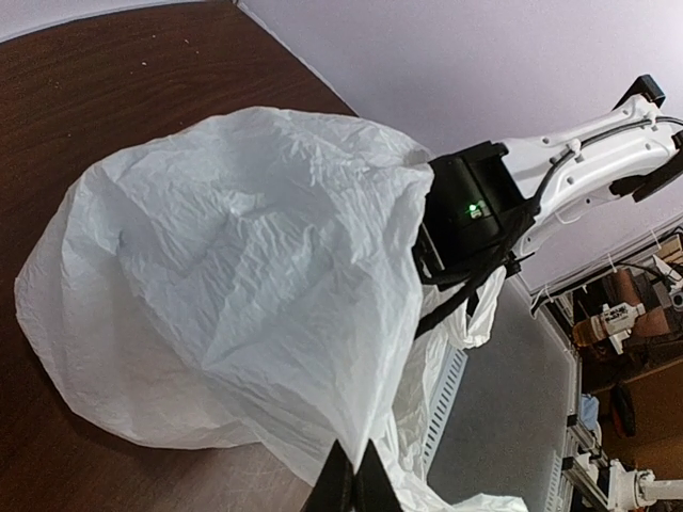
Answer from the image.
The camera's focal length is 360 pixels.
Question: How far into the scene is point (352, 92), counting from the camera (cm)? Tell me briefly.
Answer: Point (352, 92) appears at a camera distance of 70.4 centimeters.

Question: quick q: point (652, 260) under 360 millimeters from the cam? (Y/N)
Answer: N

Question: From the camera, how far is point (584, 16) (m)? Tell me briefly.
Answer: Point (584, 16) has a depth from the camera of 0.426 meters.

